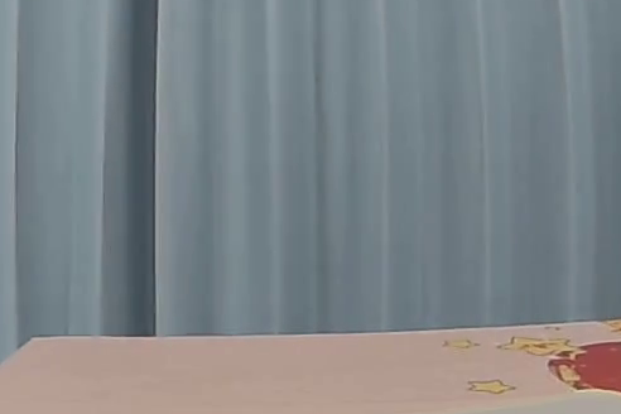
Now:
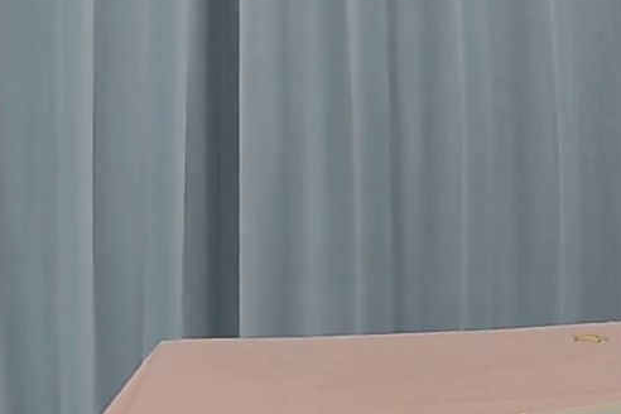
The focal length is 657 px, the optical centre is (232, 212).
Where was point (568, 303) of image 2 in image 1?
[495, 303]
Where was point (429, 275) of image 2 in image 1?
[352, 275]
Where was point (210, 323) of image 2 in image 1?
[130, 321]
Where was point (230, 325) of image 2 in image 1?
[147, 323]
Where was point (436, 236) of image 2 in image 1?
[358, 236]
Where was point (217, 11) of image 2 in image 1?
[140, 13]
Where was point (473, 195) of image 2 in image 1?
[397, 195]
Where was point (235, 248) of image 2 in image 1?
[155, 246]
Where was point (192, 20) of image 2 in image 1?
[114, 22]
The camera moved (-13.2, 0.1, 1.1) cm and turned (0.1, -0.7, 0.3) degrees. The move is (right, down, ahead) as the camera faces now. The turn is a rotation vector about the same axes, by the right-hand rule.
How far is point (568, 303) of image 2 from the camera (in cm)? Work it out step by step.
Match in image 1: (495, 303)
Lens distortion: too large to triangulate
Depth: about 119.2 cm
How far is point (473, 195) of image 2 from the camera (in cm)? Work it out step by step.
Match in image 1: (397, 195)
Lens distortion: too large to triangulate
Depth: about 119.0 cm
